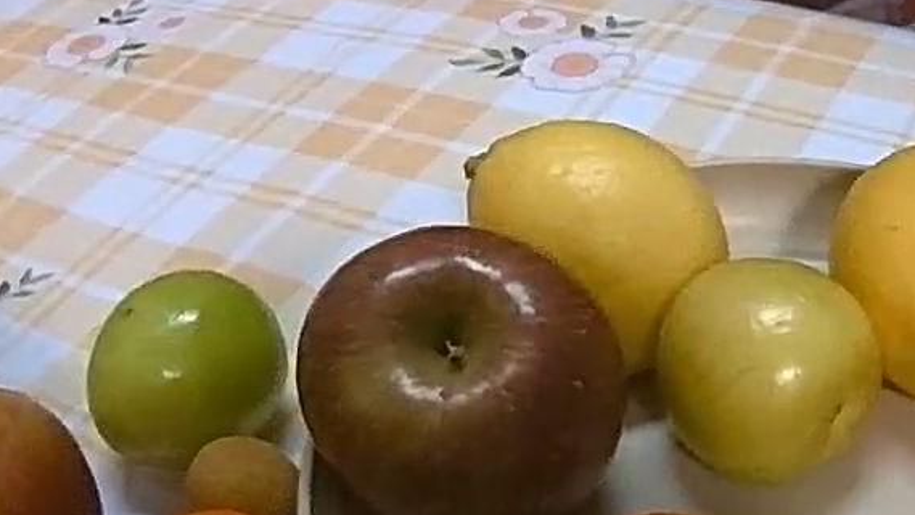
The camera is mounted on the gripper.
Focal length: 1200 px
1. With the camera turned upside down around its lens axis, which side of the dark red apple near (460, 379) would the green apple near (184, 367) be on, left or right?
Right
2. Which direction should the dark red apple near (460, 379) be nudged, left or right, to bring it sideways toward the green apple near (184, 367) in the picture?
Left
